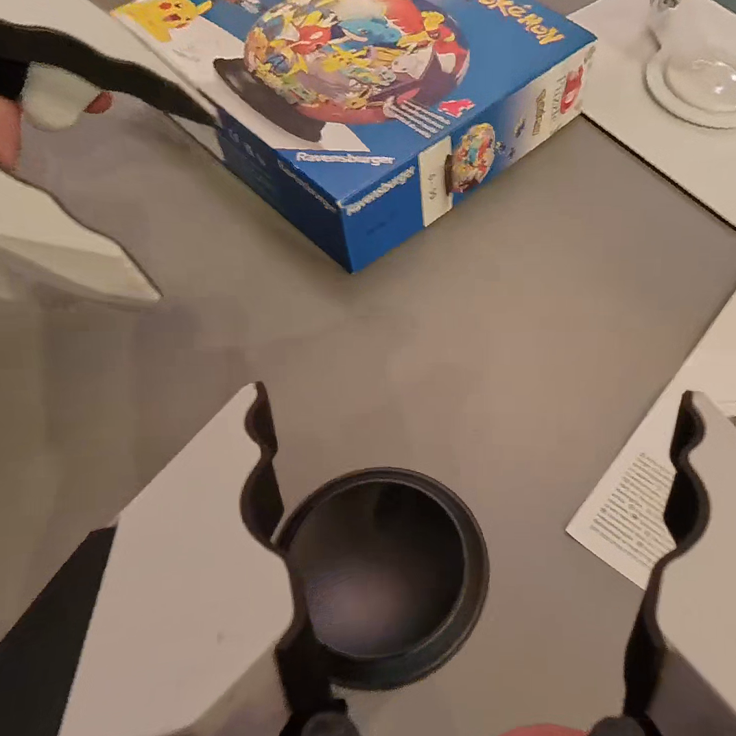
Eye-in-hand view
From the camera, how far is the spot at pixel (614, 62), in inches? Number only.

15

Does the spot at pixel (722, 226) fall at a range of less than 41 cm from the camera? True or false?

True

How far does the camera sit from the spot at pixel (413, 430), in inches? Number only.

10

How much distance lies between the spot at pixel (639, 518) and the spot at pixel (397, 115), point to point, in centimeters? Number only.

23

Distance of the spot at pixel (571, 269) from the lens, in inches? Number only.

12

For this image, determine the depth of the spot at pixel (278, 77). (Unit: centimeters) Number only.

32

